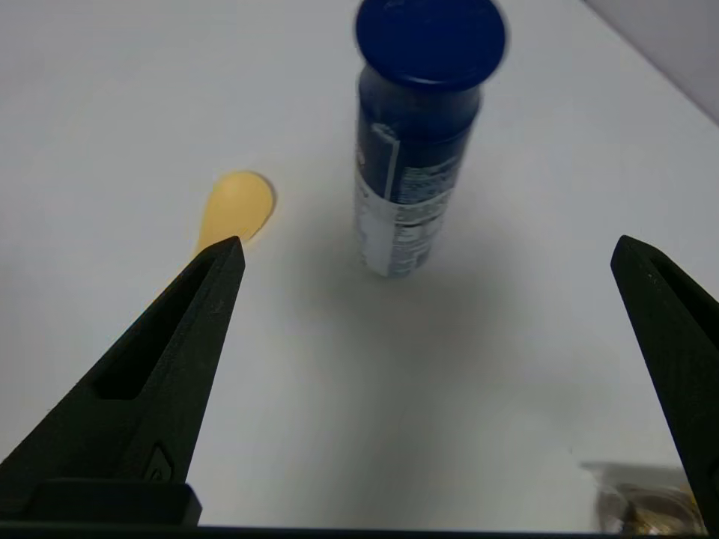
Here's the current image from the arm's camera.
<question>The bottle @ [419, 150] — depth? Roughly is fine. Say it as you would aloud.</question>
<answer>eighteen centimetres</answer>
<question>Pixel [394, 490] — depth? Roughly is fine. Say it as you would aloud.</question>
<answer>twenty-seven centimetres</answer>
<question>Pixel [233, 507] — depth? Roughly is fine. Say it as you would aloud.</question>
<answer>twenty-seven centimetres</answer>
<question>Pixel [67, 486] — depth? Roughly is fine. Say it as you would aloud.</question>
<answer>six centimetres</answer>
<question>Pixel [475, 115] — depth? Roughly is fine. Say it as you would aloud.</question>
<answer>eighteen centimetres</answer>
